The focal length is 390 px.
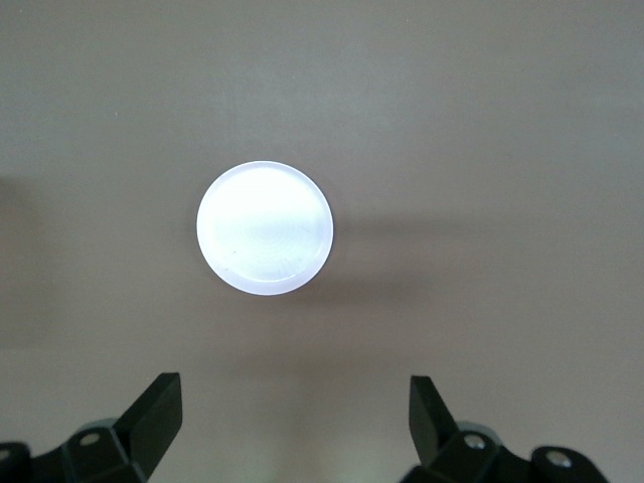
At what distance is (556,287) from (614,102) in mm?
259

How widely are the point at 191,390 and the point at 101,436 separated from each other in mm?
543

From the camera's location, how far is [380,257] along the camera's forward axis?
552 mm

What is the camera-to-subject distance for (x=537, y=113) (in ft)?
1.675

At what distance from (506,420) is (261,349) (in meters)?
0.398

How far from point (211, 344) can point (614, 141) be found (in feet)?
2.074

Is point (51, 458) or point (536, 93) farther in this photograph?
point (536, 93)

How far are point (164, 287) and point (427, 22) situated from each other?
0.505 m

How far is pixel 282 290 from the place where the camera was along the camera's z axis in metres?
0.549

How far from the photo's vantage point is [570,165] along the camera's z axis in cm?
52.4

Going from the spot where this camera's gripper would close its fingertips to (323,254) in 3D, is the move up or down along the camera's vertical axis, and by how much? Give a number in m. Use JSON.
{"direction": "up", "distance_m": 0.045}

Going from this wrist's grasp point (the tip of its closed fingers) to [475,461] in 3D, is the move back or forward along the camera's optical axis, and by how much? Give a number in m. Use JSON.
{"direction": "back", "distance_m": 0.067}

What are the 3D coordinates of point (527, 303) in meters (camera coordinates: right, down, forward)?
(0.296, 0.088, 0.564)

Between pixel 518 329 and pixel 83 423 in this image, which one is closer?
pixel 518 329

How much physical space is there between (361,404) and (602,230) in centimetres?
43.0

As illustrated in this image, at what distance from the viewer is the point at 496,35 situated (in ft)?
1.612

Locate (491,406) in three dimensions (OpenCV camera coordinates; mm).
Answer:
(259, 253, 599)

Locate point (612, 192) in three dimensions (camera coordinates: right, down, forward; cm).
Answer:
(39.7, -7.0, 53.2)

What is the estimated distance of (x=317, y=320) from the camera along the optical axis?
0.574 metres

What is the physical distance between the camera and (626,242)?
545 mm

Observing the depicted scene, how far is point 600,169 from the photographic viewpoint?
1.723 feet

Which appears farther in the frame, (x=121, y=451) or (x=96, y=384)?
(x=96, y=384)

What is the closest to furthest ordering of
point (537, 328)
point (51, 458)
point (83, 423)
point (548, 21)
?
1. point (51, 458)
2. point (548, 21)
3. point (537, 328)
4. point (83, 423)

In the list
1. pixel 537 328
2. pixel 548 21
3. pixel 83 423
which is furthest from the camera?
pixel 83 423

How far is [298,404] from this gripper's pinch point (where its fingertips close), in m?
0.479

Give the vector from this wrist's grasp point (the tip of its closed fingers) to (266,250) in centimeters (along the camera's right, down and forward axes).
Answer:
(-7.1, -5.0, 38.3)

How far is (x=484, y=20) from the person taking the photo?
0.488 metres
